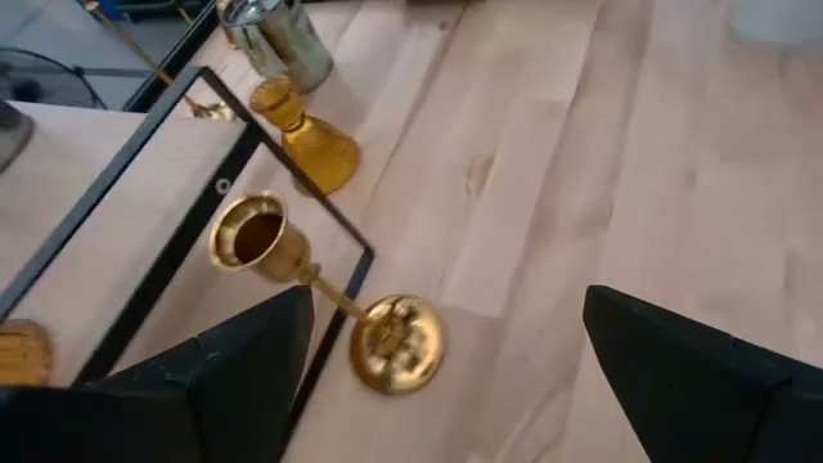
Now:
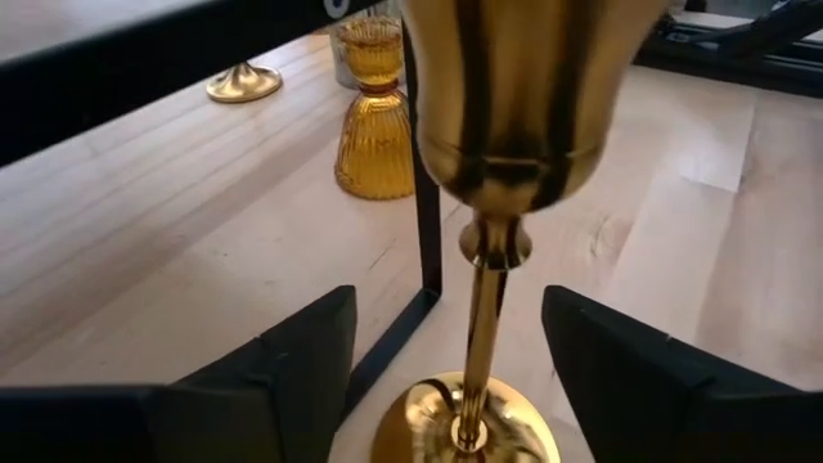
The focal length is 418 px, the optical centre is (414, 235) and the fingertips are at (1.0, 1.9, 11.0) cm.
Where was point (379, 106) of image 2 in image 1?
[299, 133]
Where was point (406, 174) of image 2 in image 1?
[338, 167]
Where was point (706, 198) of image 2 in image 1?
[548, 115]
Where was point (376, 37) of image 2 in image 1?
[275, 99]
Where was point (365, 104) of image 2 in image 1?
[290, 138]
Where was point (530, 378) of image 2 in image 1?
[429, 285]
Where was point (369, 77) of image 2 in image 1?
[284, 124]
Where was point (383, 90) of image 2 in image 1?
[297, 125]
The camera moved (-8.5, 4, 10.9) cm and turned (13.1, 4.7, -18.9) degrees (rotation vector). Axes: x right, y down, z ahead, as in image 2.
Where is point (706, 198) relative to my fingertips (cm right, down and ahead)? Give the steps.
In image 1: (548, 115)
Lens distortion: small
Without the rotation = (548, 115) rotated by (-13.1, -4.7, 18.9) degrees = (523, 255)
Shift in x = 523 - 706 = -183 px
Pixels from centre = 523 - 414 = 109 px
Depth = (focal length * move right - pixels from centre * move ahead) / shift = (418 * (-8.5) - 109 * 10.9) / (-183) = (-3553 - 1188.1) / (-183) = -4741.1 / (-183) = 25.9 cm
Right of the camera ~ 18.3 cm
Down from the camera ~ -2.3 cm
From the fingertips = (right, down, depth) - fingertips = (18.3, -2.3, 25.9) - (1.0, 1.9, 11.0) = (17.3, -4.2, 14.9) cm
Would the fingertips close on that exact spot? no
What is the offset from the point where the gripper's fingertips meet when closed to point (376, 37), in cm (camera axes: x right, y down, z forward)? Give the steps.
In image 1: (275, 99)
Lens distortion: small
Without the rotation = (275, 99) rotated by (-13.1, -4.7, 18.9) degrees = (281, 154)
Shift in y = 154 - 37 = 117 px
Pixels from centre = 154 - 235 = -81 px
Depth = (focal length * move down - pixels from centre * move ahead) / shift = (418 * 4 - (-81) * 10.9) / 117 = (1672 - (-882.9)) / 117 = 2554.9 / 117 = 21.8 cm
Right of the camera = (x - centre x) * depth / focal length = (376 - 414) * 21.8 / 418 = -2.0 cm
Down from the camera = (y - centre y) * depth / focal length = (37 - 235) * 21.8 / 418 = -10.3 cm
From the fingertips = (right, down, depth) - fingertips = (-2.0, -10.3, 21.8) - (1.0, 1.9, 11.0) = (-3.0, -12.2, 10.8) cm
Would the fingertips close on that exact spot? no
